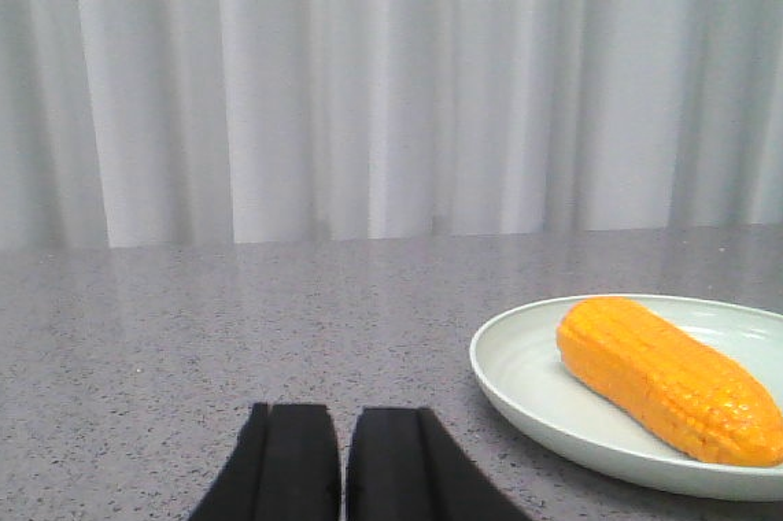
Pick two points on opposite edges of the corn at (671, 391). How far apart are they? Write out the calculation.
Actual size ≈ 4.6 cm
Edge pixels: (648, 430), (701, 343)
Size in the image = sqrt((701 - 648)^2 + (430 - 343)^2) = 102 px
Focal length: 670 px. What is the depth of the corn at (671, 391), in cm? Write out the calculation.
Depth = focal length * actual size / size in the image = 670 * 4.6 / 102 = 30.2 cm
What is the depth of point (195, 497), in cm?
28.6
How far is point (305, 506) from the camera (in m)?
0.09
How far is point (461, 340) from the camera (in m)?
0.44
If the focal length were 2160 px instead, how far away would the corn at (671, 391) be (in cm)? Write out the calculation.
Depth = focal length * actual size / size in the image = 2160 * 4.6 / 102 = 97.4 cm
